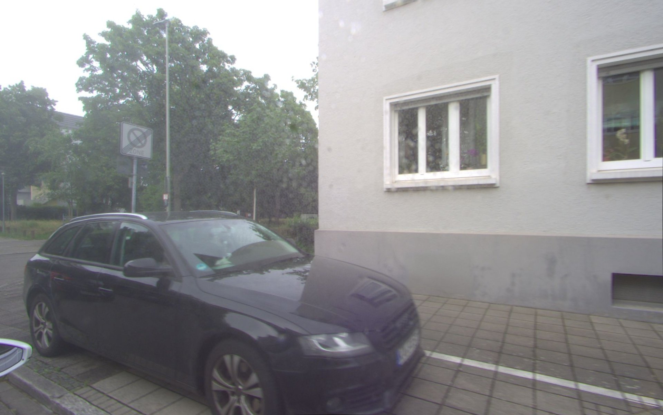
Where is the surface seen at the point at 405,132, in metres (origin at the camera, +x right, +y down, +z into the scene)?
(1.40, -1.48, 6.43)

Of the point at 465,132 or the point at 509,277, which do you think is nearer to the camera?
the point at 509,277

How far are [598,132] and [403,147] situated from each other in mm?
2935

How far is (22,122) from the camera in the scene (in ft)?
98.5

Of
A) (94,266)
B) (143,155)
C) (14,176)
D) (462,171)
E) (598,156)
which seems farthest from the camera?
(14,176)

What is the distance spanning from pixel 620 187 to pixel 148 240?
5.69 metres

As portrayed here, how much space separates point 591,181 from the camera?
4519 mm

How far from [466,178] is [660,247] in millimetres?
2483

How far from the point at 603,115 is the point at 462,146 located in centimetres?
191

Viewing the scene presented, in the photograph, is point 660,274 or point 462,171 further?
point 462,171

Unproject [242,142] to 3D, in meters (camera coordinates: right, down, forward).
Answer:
(-3.85, -2.95, 14.67)

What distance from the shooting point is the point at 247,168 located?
14.8 meters

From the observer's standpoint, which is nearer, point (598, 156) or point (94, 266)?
point (94, 266)

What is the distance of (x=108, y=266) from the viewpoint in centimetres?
303

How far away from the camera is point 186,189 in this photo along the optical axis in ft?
92.9

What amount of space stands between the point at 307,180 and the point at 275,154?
24.4 m

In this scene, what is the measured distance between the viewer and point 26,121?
30.0 meters

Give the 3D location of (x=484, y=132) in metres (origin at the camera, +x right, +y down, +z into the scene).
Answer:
(2.52, -1.29, 5.59)

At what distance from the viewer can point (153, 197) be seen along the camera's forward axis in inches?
1152

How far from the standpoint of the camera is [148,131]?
680cm

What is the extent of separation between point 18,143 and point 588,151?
3904 cm

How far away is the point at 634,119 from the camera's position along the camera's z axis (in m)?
4.71

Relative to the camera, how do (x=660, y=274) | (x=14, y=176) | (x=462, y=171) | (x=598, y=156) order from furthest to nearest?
1. (x=14, y=176)
2. (x=462, y=171)
3. (x=598, y=156)
4. (x=660, y=274)
